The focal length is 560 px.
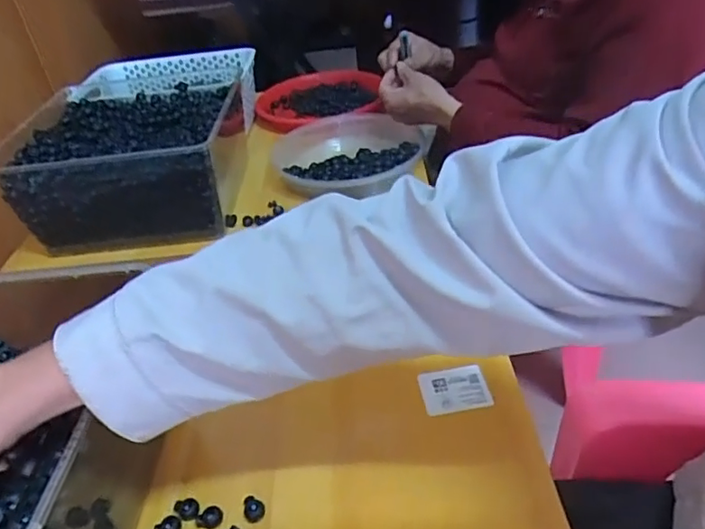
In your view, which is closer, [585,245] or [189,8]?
[585,245]

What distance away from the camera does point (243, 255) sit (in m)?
0.309

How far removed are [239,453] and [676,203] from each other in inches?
15.06

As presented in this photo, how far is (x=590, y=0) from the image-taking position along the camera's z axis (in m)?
0.693

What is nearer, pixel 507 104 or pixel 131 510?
pixel 131 510

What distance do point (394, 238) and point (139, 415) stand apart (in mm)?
184

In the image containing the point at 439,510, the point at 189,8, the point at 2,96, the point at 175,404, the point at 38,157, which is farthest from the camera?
the point at 189,8

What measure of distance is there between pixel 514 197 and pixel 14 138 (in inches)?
29.19

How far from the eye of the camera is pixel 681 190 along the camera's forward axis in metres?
0.223

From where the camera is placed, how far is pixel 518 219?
0.259m

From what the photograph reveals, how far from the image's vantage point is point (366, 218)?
297 millimetres

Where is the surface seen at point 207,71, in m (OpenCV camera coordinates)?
(-0.278, -0.368, 1.069)

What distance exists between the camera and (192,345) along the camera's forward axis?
0.307 m

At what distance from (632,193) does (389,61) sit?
0.757 m

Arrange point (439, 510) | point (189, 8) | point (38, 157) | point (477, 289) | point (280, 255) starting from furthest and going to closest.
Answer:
point (189, 8) > point (38, 157) > point (439, 510) > point (280, 255) > point (477, 289)

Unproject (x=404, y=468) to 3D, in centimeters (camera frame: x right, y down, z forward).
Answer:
(4.1, 16.1, 44.0)

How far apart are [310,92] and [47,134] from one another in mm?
484

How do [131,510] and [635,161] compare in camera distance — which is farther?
[131,510]

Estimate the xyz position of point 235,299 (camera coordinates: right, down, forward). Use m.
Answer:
(-0.064, 0.019, 0.304)

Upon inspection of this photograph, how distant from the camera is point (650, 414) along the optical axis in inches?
18.08

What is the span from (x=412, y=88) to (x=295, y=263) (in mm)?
607

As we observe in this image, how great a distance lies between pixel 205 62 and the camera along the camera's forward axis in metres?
1.072

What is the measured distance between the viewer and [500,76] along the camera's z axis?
0.828 m
